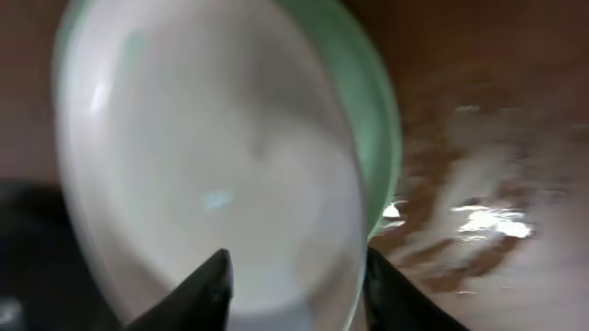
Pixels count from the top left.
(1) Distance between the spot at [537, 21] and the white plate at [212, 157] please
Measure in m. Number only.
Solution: 0.172
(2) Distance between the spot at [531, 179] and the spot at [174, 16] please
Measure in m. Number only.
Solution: 0.203
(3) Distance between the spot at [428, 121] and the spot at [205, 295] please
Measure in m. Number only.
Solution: 0.128
